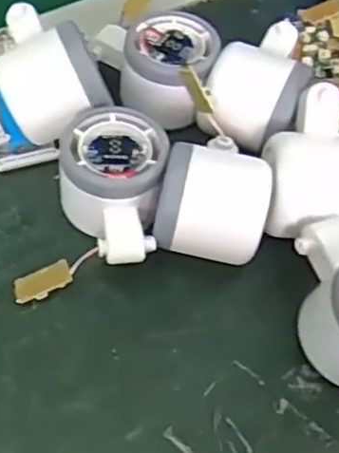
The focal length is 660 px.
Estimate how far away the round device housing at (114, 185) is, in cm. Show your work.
Endpoints: (114, 106), (114, 265)
Real size ≈ 8.8 cm
Size in pixels = 265 - 106 = 159 px
Distance = focal length × real size / size in pixels = 660 × 8.8 / 159 = 36.5 cm
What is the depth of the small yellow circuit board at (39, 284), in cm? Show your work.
Endpoints: (14, 295), (70, 271)
Real size ≈ 3.3 cm
Size in pixels = √((70 - 14)² + (295 - 271)²) = 61 px
Distance = focal length × real size / size in pixels = 660 × 3.3 / 61 = 35.7 cm
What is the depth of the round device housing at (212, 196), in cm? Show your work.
Endpoints: (225, 151), (201, 258)
Real size ≈ 5.9 cm
Size in pixels = √((225 - 201)² + (258 - 151)²) = 110 px
Distance = focal length × real size / size in pixels = 660 × 5.9 / 110 = 35.4 cm
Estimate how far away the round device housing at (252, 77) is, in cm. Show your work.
Endpoints: (212, 114), (311, 70)
Real size ≈ 6.8 cm
Size in pixels = √((311 - 212)² + (114 - 70)²) = 108 px
Distance = focal length × real size / size in pixels = 660 × 6.8 / 108 = 41.6 cm
